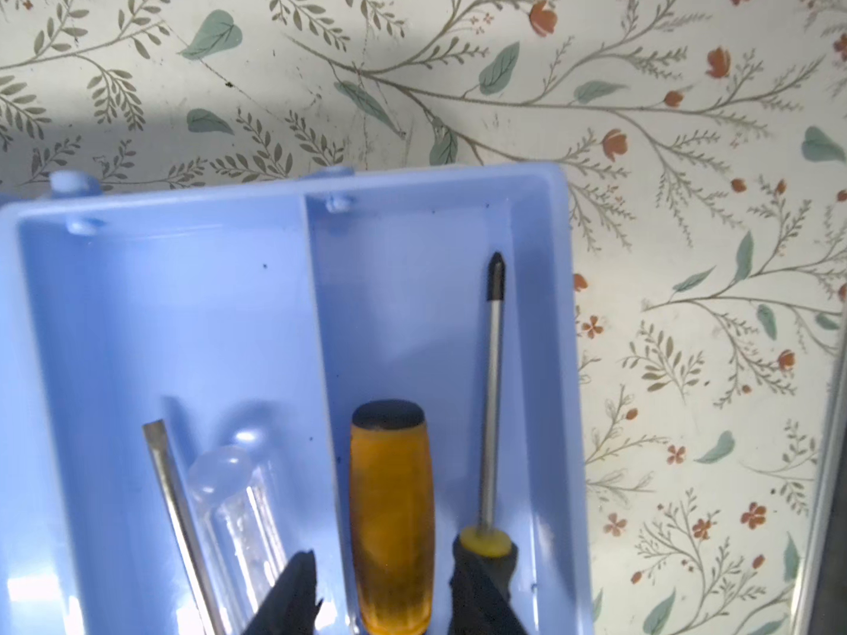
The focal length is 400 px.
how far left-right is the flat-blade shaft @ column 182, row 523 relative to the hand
Looks like 5.2 cm left.
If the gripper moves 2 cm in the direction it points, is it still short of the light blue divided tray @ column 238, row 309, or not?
yes
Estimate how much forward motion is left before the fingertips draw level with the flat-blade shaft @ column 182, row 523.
Close to 1.3 cm.
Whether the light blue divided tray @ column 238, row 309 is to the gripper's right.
no
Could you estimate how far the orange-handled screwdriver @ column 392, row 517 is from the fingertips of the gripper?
Approximately 1.3 cm.
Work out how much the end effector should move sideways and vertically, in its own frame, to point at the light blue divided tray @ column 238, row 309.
It's 3.8 cm left and 4.8 cm up in the gripper's frame.
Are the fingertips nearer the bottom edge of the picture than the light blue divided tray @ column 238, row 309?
Yes.
